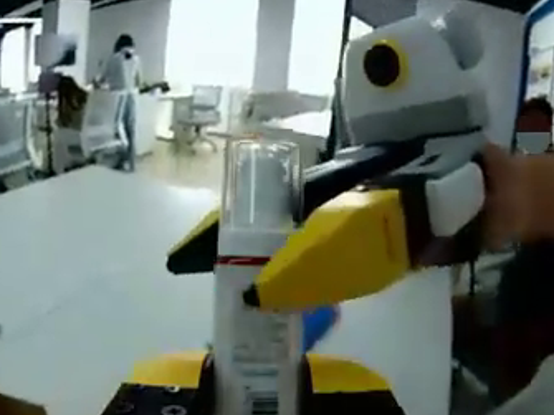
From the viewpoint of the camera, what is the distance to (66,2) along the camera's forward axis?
172.85 inches

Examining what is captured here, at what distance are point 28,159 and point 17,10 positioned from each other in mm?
5297

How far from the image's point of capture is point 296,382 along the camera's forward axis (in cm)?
9.4

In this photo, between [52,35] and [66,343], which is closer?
[66,343]

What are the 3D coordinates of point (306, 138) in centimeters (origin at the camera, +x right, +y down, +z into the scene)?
(20.0, -45.9, 228.3)

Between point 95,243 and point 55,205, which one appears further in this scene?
point 55,205

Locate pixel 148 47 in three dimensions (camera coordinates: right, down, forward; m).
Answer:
(-2.086, -2.607, 4.974)

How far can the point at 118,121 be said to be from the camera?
9.540 feet

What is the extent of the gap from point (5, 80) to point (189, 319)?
260.48 inches

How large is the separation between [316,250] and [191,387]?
4.9 centimetres

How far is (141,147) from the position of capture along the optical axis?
13.032ft

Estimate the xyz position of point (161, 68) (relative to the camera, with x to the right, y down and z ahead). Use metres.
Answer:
(-1.833, -2.207, 5.026)

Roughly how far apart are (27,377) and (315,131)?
222.4cm

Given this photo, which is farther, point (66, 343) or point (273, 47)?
point (273, 47)

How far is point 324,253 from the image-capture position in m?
0.08

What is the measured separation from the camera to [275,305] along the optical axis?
8.0cm

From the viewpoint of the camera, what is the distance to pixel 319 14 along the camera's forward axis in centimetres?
423.2

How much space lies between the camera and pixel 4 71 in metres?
4.47

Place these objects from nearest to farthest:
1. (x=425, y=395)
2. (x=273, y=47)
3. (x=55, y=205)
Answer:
(x=425, y=395)
(x=55, y=205)
(x=273, y=47)

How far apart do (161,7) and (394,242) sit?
5991mm

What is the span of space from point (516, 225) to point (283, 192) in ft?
0.54

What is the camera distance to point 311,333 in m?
0.47

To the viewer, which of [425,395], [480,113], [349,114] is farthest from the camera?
[425,395]
